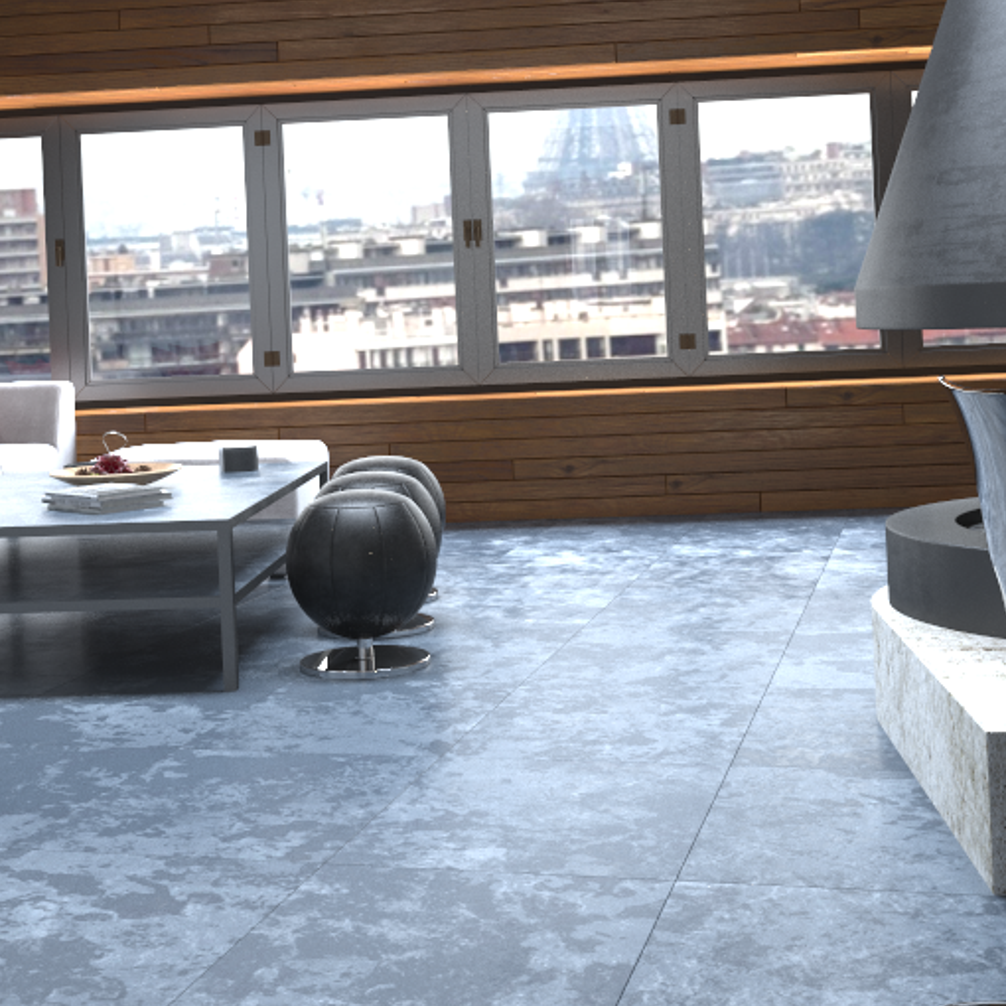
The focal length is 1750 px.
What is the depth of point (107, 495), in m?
4.75
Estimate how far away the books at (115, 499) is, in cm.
479.9
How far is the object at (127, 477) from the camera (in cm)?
528.3
